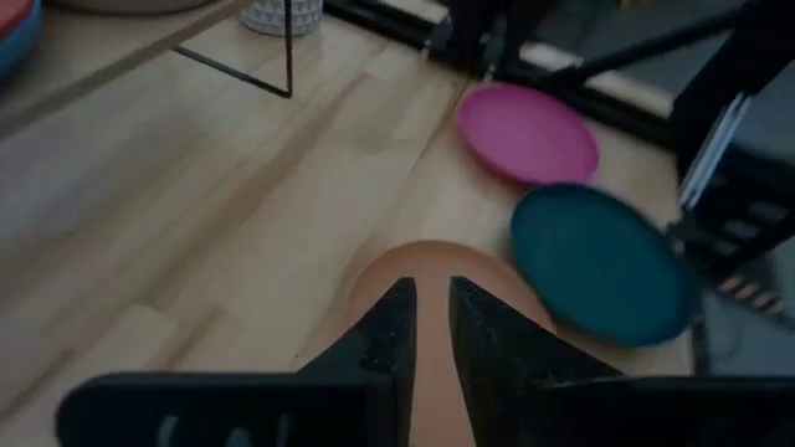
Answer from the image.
In comparison with the tan plate at pixel (431,261), is the blue plate at pixel (605,272) positioned left or right in the photo?
A. right B. left

A. right

Is the blue plate at pixel (605,272) less than 300 millimetres in width?
A. Yes B. No

A. Yes

